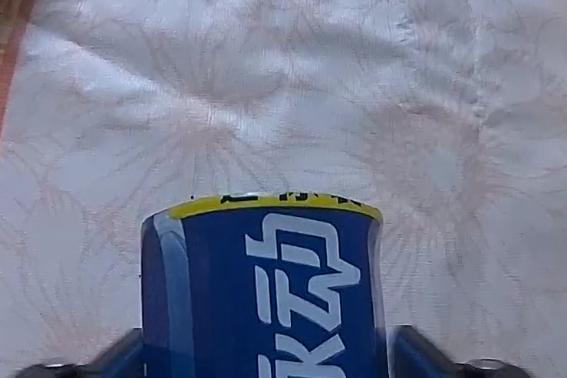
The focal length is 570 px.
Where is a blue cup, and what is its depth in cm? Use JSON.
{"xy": [265, 346], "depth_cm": 11.0}
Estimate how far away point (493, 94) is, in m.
0.212
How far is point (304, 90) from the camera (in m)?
0.200
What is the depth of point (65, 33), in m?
0.195
